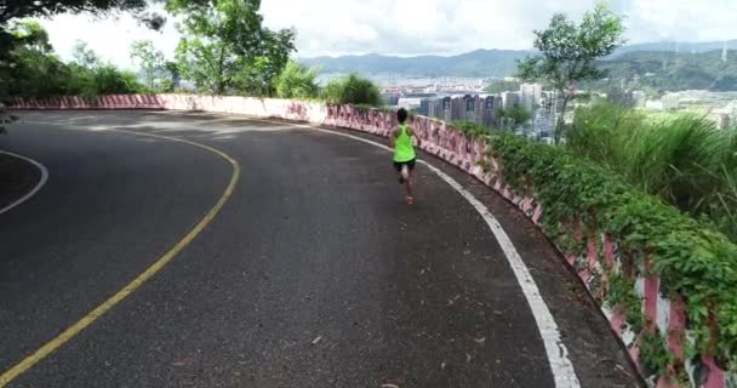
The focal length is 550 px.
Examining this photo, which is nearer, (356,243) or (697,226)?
(697,226)

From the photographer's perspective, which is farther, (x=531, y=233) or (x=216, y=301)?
(x=531, y=233)

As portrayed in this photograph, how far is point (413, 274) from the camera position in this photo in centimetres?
634

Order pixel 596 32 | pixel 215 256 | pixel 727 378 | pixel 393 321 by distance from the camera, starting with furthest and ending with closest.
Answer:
pixel 596 32
pixel 215 256
pixel 393 321
pixel 727 378

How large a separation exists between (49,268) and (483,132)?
27.6ft

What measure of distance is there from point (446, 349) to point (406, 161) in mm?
5539

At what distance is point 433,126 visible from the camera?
15.1m

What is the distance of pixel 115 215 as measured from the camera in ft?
31.6

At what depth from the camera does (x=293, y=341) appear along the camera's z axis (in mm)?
4848

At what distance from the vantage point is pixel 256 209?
9.62m

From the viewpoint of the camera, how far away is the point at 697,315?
10.7ft

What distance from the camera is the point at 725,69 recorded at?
2886cm

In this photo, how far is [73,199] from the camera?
11.2 m

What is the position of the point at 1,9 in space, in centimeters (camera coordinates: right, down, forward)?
(-963, -485, 1439)

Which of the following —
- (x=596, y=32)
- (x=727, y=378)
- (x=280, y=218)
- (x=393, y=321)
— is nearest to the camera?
(x=727, y=378)

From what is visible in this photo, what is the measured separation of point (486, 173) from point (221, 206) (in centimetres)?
522

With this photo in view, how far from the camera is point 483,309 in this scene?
211 inches

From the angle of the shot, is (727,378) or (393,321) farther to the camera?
(393,321)

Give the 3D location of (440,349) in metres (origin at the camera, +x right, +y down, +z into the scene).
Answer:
(0.61, 1.31, 4.62)

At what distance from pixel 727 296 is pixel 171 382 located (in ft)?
12.6

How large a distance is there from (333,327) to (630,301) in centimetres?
257

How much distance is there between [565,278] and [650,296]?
204cm

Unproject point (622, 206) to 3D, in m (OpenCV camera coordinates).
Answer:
(2.31, 0.12, 4.99)
